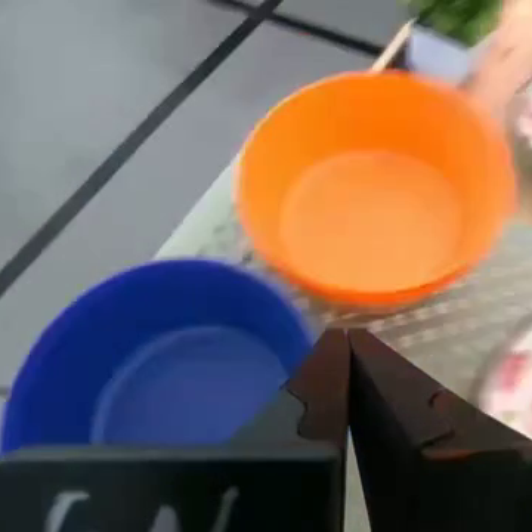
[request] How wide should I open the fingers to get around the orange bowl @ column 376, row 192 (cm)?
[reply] 12.1
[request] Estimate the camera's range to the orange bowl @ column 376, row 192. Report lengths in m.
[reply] 0.260
